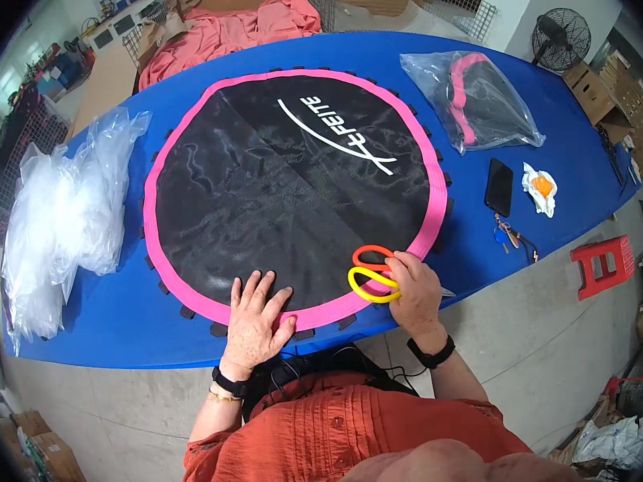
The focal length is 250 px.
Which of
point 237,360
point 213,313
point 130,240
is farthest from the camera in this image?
point 130,240

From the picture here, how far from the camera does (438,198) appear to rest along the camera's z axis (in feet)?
1.496

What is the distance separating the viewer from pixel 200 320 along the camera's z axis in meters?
0.423

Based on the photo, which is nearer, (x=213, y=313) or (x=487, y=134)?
(x=213, y=313)

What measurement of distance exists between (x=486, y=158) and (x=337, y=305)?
0.517 metres

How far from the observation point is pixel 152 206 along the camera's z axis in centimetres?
50.0

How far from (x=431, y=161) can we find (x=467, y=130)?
14.9 centimetres

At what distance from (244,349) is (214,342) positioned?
0.096 meters

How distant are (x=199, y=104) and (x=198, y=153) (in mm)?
198

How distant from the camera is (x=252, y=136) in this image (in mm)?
551

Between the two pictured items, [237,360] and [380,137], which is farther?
[380,137]

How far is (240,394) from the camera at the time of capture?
35.2 centimetres

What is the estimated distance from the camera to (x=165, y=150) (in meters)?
0.553

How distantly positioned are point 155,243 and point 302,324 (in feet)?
1.227

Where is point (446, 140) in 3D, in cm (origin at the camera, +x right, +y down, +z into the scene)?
(31.8, -26.0, 53.8)

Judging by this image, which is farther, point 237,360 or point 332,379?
point 332,379

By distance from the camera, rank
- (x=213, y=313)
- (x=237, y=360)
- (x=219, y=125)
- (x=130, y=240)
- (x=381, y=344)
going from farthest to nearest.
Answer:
1. (x=381, y=344)
2. (x=219, y=125)
3. (x=130, y=240)
4. (x=213, y=313)
5. (x=237, y=360)

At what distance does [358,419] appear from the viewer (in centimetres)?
23.1

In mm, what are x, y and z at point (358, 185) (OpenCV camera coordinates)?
(76, -114, 498)

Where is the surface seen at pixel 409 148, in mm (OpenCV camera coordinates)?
(203, -216, 526)

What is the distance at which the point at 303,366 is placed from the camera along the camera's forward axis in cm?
50.5

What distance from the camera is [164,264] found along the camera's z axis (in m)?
0.455

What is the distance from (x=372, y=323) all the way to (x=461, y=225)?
0.280 m
